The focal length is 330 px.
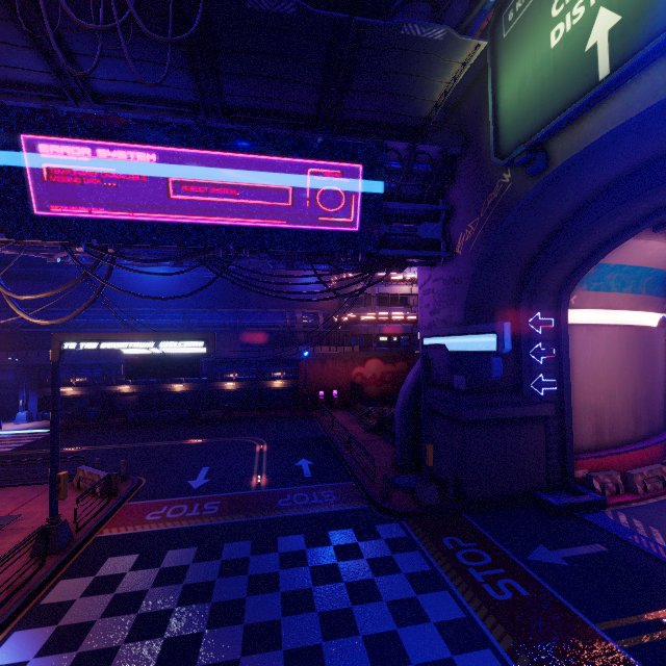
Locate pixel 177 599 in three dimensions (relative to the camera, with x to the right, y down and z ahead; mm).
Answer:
(-4241, 7277, 9078)

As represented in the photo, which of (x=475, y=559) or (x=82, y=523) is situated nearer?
(x=475, y=559)

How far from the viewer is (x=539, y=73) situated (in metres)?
9.80

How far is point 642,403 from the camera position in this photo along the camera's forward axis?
18.5m

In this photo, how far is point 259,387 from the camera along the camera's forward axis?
3559 centimetres

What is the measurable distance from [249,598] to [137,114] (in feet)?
52.9

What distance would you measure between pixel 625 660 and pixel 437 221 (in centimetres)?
1527

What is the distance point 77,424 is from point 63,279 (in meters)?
17.9

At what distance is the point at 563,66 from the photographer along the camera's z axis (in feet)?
29.5

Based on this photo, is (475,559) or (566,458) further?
(566,458)

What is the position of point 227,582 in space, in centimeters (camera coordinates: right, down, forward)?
(-309, 729, 973)

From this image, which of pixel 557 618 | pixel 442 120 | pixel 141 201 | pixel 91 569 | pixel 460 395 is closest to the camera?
pixel 557 618

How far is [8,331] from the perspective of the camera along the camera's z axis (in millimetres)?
30219

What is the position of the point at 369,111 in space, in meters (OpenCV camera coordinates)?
(1.42, -8.50, 12.80)

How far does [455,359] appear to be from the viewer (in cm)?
1164

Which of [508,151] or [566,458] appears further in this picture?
[566,458]

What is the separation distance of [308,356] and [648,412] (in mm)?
27060

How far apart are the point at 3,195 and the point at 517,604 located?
20567 mm

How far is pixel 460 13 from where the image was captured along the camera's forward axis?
54.4ft

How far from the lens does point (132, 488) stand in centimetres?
1595

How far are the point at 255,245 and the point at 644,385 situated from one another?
2235cm

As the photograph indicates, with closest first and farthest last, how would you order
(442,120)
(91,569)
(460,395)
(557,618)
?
1. (557,618)
2. (91,569)
3. (460,395)
4. (442,120)

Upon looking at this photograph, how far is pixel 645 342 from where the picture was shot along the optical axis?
19.1 meters
